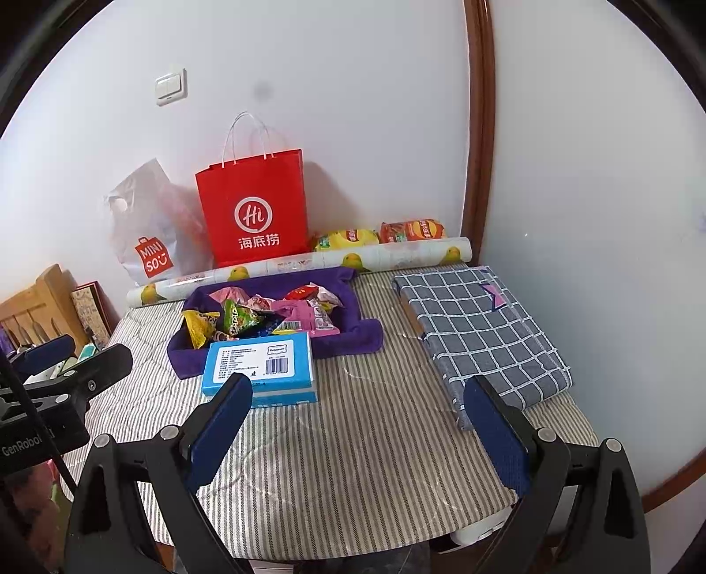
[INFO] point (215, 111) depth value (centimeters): 48.0
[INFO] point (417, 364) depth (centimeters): 39.3
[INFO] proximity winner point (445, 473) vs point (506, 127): point (445, 473)
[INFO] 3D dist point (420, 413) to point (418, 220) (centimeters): 56.8
